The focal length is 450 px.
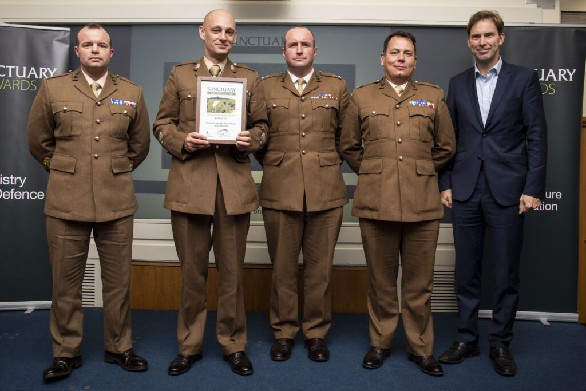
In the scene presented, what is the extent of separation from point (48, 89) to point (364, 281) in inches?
99.9

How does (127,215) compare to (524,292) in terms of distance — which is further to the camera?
(524,292)

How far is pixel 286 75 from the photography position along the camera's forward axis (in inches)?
105

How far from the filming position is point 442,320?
3369mm

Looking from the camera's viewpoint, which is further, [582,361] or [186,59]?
[186,59]

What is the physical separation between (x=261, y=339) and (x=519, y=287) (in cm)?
203

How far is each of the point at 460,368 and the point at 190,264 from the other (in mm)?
1604

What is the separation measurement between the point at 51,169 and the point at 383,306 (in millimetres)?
1958

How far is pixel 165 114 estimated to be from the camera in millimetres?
2420

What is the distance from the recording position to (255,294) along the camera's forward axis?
3.57 metres

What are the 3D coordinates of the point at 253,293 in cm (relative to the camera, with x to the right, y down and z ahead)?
(-32, 78, 357)

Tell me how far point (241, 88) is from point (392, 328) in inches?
62.2

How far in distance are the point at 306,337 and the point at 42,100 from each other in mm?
1974

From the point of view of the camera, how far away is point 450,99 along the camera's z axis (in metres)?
2.72

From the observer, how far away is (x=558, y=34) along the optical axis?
3338mm

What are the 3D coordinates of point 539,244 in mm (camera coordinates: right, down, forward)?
(1863, 371, 3398)

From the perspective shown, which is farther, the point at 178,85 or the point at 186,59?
the point at 186,59

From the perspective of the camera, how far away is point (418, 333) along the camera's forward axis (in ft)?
8.30

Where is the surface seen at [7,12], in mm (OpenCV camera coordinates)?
(-2268, -1456, 3580)

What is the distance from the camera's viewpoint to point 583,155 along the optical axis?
3.43 metres

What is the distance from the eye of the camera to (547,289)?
11.2 feet
